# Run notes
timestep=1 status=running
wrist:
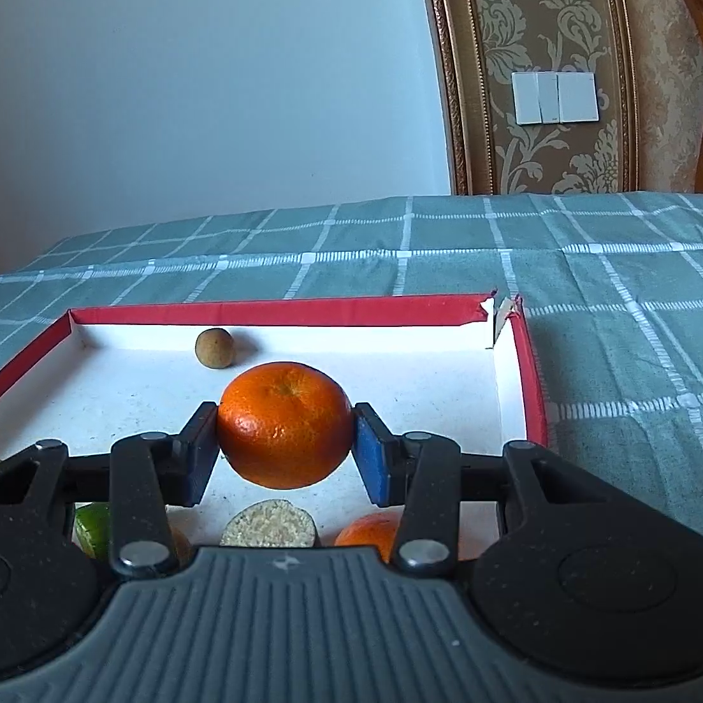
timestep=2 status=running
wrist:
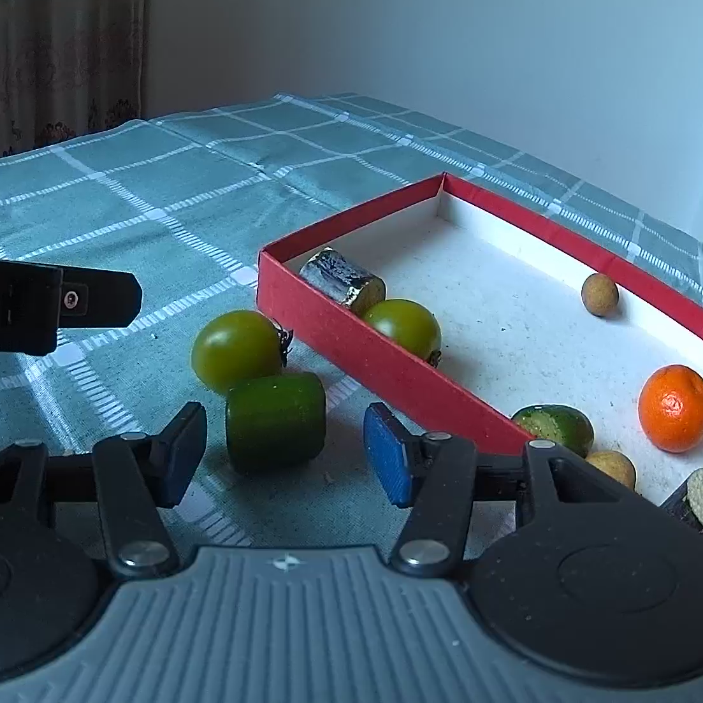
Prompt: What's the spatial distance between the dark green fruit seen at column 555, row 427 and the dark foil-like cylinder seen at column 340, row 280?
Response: The distance is about 4.1 in.

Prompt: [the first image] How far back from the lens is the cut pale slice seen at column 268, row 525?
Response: Around 6.0 in.

